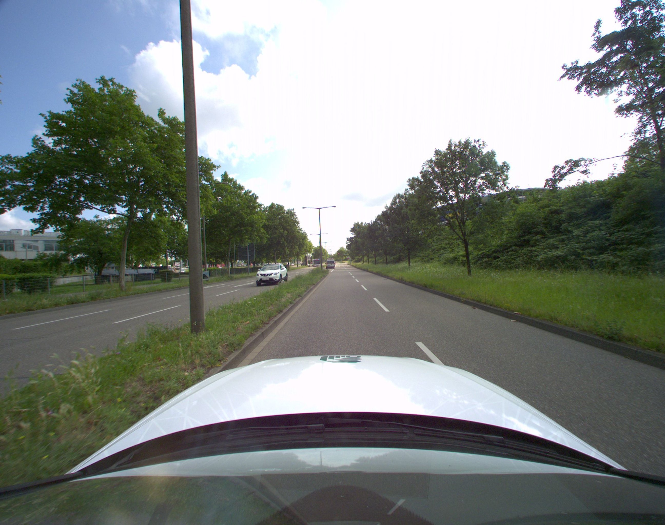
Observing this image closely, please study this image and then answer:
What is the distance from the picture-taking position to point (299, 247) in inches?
2882

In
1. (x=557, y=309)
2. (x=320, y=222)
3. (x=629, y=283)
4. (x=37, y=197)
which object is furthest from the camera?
(x=320, y=222)

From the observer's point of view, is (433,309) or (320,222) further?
(320,222)

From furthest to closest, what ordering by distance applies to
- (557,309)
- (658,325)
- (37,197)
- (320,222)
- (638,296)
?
(320,222), (37,197), (638,296), (557,309), (658,325)

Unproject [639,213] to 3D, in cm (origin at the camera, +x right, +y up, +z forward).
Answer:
(1378, 215, 1134)

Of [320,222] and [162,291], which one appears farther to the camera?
[320,222]

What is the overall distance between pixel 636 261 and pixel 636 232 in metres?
2.63

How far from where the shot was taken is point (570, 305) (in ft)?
21.3

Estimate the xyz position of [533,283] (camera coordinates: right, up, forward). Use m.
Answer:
(7.90, -0.89, 9.99)

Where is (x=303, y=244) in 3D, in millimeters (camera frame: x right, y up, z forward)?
(-9710, 4656, 71279)

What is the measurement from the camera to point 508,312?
665 centimetres

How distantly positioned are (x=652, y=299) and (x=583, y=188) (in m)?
18.8

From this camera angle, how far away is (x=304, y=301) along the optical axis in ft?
33.1

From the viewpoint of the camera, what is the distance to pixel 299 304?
357 inches

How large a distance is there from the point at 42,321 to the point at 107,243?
32414 millimetres

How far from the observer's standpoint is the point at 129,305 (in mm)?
11370

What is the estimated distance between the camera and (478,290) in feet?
30.2

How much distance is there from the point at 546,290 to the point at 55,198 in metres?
24.7

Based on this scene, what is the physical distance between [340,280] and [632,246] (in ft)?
53.3

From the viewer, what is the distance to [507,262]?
1635 centimetres

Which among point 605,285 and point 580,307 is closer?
point 580,307

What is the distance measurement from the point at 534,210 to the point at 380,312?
72.3 feet

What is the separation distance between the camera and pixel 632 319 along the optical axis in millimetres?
4666
